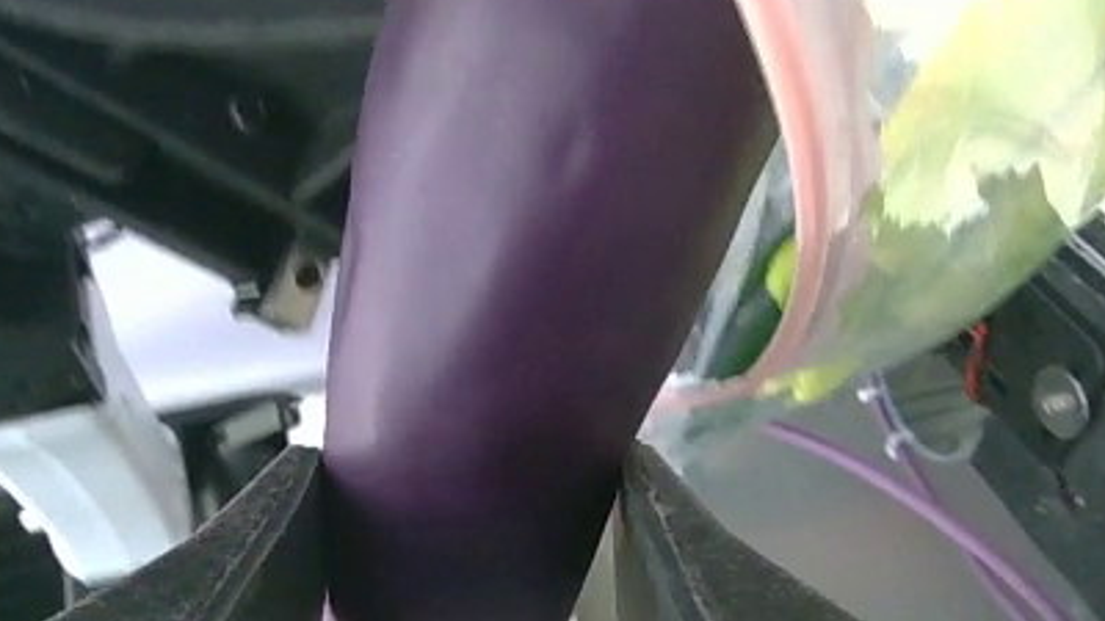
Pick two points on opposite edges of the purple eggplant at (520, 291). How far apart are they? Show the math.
Actual span ≈ 4.0 cm
Endpoints: (346, 244), (684, 336)
Apparent span = √((684 - 346)² + (336 - 244)²) = 350 px
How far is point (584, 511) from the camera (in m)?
0.13
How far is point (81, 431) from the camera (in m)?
0.35
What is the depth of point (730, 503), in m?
0.83
